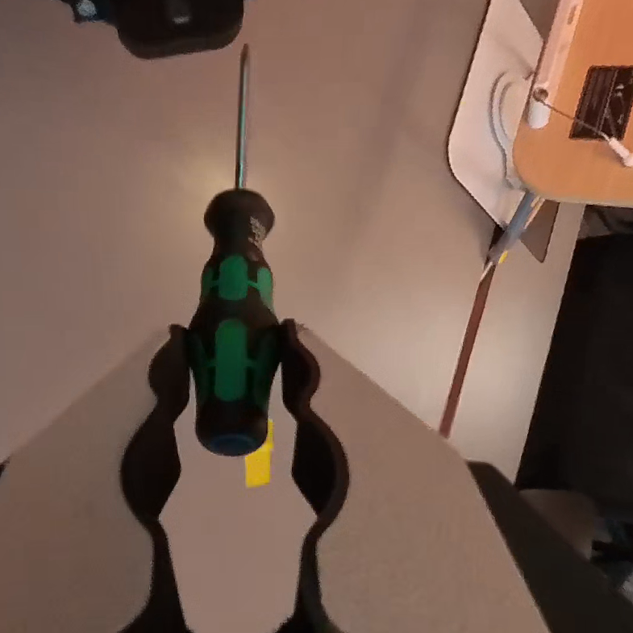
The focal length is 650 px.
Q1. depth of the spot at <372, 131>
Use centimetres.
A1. 61.7 centimetres

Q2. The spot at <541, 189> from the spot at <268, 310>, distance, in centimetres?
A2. 49.3 centimetres

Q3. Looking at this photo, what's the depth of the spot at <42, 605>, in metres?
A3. 0.066 metres

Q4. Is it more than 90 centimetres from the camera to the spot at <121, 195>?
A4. no

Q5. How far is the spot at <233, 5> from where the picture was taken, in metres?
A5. 0.212 metres

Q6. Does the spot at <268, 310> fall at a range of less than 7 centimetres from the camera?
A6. no

